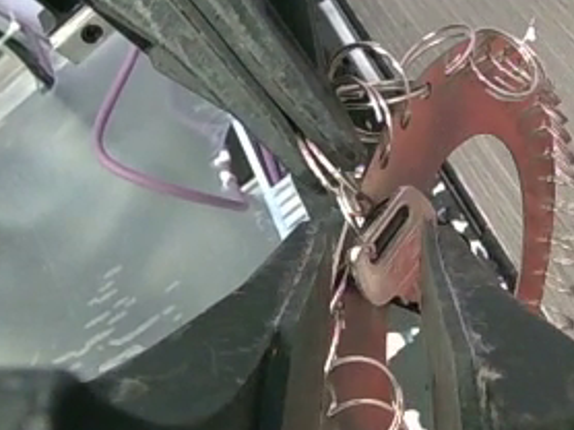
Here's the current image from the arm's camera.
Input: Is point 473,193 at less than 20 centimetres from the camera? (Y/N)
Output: N
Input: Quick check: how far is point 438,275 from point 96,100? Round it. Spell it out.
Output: seventy-three centimetres
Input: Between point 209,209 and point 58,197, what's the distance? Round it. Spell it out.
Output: nineteen centimetres
